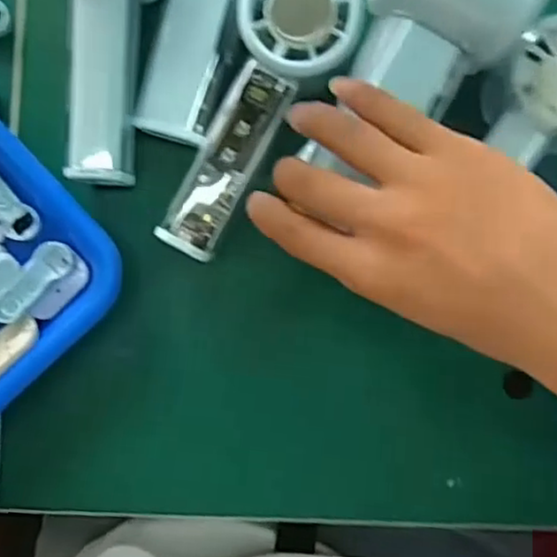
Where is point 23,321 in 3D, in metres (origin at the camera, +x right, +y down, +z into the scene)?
(-0.136, 0.023, 0.355)

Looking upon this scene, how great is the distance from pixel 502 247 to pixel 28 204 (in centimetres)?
25.1

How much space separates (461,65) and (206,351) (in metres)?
0.200

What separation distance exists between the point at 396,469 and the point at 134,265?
204 mm

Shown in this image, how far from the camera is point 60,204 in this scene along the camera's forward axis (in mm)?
348

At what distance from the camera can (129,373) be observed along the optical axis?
1.206ft

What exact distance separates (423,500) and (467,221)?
247mm

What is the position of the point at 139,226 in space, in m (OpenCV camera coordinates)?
(-0.076, -0.028, 0.366)

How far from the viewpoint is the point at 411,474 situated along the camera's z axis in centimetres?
41.8

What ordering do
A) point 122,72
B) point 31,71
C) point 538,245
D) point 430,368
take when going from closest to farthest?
point 538,245 < point 122,72 < point 31,71 < point 430,368

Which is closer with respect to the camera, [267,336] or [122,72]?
[122,72]

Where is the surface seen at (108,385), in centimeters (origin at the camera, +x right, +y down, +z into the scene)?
(-9.4, 5.9, 36.8)

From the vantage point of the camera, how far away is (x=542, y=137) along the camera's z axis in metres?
0.321

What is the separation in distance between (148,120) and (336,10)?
0.109m

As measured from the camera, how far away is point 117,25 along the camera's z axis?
1.080ft

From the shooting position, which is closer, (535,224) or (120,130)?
(535,224)

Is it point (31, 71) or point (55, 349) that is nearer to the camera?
point (55, 349)

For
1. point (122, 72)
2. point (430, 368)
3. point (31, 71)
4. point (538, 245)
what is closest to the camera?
point (538, 245)

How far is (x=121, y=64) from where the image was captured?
1.097ft

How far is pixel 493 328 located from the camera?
0.753ft

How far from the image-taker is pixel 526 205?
0.753 feet

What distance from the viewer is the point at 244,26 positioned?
31.6 cm

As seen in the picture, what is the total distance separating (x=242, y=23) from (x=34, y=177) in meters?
0.133
